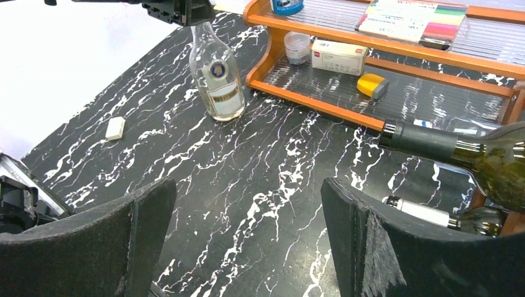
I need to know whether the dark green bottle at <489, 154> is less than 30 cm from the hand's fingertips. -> yes
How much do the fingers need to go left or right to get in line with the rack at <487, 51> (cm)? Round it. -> right: 33
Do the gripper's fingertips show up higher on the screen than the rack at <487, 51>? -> no
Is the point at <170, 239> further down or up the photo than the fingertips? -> down
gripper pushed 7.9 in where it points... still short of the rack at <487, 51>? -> yes
